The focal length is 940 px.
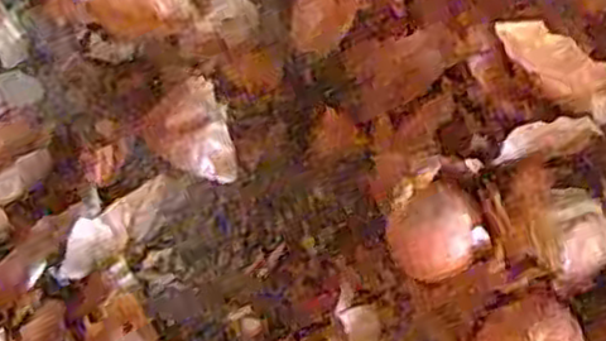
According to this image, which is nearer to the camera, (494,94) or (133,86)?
(494,94)

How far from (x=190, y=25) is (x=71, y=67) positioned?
7.6 cm

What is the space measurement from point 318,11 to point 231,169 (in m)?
0.11

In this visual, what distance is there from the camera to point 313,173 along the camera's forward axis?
564 mm

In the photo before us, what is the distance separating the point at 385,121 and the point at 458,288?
111 millimetres

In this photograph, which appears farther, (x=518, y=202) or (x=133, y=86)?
(x=133, y=86)

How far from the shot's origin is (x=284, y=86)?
0.58m

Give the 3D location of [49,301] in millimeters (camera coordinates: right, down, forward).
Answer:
(-141, 74, 554)

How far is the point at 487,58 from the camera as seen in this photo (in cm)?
52.6

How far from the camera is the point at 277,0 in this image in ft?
1.97

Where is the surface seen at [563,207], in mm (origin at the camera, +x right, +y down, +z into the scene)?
(137, 19, 483)

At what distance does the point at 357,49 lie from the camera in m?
0.57

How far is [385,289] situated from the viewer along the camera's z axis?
53.3 cm

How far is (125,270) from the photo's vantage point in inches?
21.97

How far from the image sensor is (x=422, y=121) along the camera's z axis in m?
0.55

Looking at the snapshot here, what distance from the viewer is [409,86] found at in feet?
1.83

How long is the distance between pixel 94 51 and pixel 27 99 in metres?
0.05

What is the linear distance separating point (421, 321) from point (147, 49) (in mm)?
233

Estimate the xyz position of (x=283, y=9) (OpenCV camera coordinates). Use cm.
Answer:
(-1.1, -9.9, 59.6)

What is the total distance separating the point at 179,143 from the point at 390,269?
0.474ft
